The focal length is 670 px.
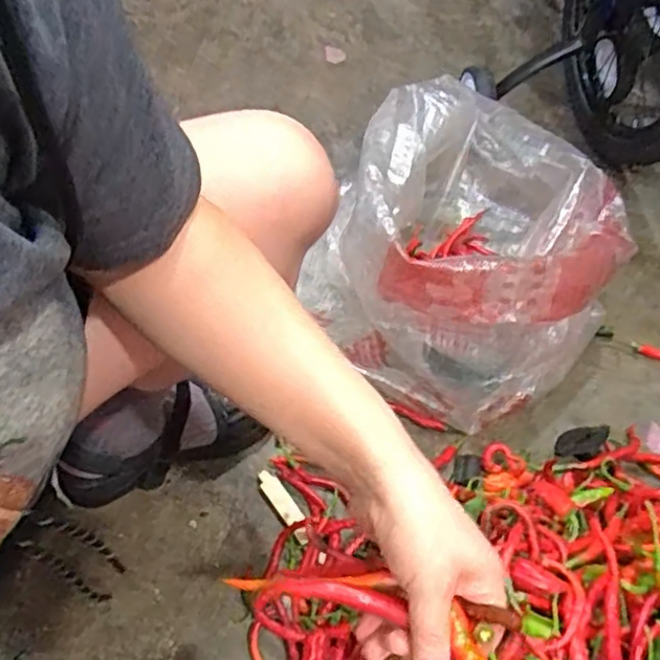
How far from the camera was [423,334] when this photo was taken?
73.0cm

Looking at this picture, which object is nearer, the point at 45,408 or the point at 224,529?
the point at 45,408

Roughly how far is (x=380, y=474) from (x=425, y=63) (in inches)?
36.82

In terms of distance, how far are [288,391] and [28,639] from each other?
19.20 inches

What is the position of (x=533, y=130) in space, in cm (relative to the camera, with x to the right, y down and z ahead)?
(24.7, -24.2, 80.9)

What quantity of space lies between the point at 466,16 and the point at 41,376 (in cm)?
117.1

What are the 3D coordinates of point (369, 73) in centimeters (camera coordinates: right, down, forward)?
(6.4, -41.7, 108.5)

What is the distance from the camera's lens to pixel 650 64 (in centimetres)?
108.8

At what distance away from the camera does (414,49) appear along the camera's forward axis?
1142 millimetres

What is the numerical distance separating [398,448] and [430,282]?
307mm

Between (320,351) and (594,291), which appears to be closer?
(320,351)

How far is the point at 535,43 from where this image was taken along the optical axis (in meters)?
1.139

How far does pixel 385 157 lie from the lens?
72.6cm

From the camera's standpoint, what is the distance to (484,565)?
14.19 inches

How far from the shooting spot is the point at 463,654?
0.349m

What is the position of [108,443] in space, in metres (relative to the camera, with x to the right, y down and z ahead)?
(-0.214, 0.110, 0.644)

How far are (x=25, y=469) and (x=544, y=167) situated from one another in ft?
2.342

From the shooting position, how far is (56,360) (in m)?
0.239

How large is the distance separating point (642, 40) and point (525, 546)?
88.2 cm

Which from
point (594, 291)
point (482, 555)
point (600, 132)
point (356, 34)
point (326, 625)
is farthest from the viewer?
point (356, 34)

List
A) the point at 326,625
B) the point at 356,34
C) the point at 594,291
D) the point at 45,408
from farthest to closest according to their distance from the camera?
the point at 356,34, the point at 594,291, the point at 326,625, the point at 45,408

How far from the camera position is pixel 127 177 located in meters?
0.280

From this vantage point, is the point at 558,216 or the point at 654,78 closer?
the point at 558,216
